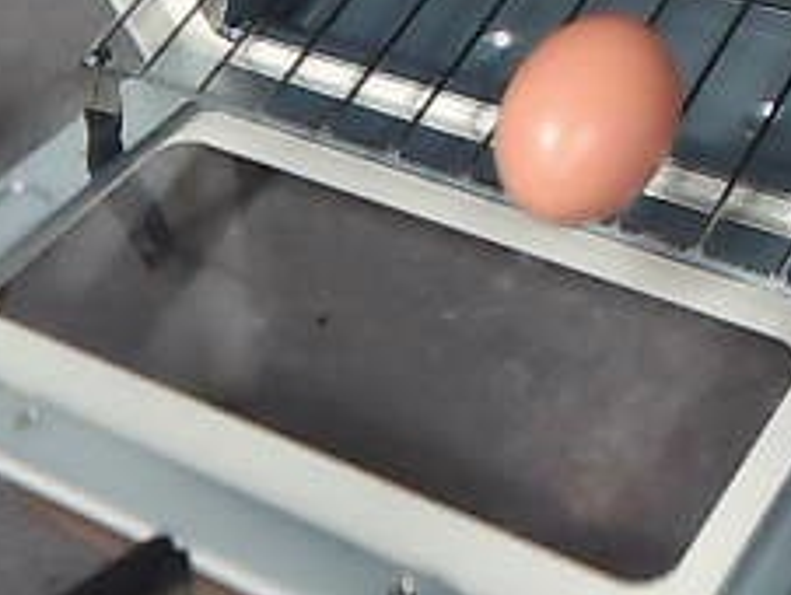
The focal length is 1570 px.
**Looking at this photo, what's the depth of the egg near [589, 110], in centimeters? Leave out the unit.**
37.4

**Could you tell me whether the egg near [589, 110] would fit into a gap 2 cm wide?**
no

